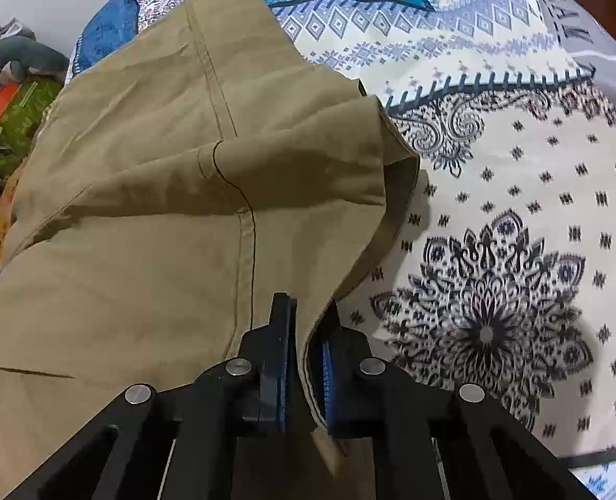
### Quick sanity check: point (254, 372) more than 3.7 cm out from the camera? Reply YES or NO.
YES.

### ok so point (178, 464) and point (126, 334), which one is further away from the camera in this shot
Point (126, 334) is further.

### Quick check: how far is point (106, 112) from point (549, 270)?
I get 26.6 cm.

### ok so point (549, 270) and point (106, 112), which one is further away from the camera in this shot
Point (106, 112) is the farther one.

